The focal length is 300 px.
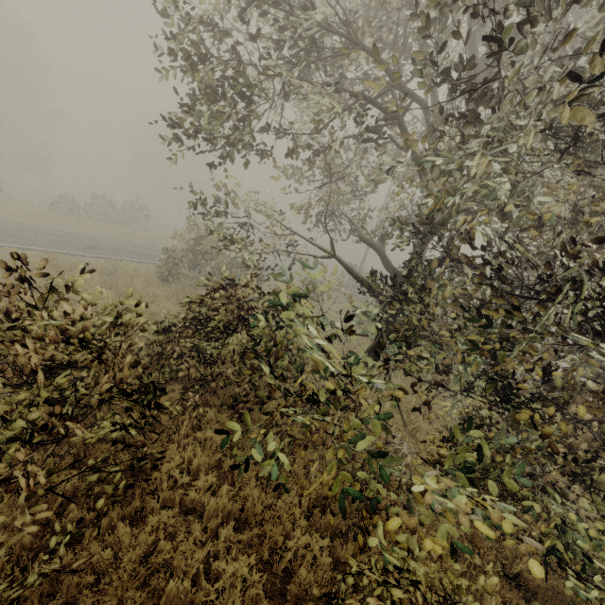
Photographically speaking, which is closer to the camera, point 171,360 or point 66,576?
point 66,576

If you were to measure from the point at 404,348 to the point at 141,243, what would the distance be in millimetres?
23568

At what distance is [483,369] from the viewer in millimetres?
3799

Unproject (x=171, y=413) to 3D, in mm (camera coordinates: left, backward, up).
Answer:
(2556, -5906, -2169)

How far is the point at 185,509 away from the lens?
4.37 m

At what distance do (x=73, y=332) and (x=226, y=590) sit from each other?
3249mm

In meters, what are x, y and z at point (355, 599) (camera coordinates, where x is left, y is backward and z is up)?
(-0.40, -2.26, -2.22)

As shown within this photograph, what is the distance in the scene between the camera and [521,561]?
4.50 metres

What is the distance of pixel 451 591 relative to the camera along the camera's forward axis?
270cm

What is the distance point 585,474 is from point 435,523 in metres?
2.42

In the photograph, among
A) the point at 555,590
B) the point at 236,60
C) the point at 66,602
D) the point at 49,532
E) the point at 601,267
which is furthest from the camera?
the point at 236,60

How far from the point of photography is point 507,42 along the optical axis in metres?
5.52

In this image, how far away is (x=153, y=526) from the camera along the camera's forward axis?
381 centimetres

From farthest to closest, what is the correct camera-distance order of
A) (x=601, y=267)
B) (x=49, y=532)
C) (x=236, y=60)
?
(x=236, y=60) → (x=49, y=532) → (x=601, y=267)

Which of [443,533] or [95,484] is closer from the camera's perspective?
[443,533]

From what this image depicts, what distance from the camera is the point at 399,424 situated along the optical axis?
794 cm

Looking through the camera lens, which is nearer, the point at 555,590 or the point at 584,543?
the point at 584,543

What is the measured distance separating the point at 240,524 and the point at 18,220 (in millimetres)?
22695

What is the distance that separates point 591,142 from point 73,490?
7.66 meters

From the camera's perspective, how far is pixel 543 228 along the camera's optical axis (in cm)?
437

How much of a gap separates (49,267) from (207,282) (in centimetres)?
996

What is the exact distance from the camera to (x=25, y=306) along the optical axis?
324 cm
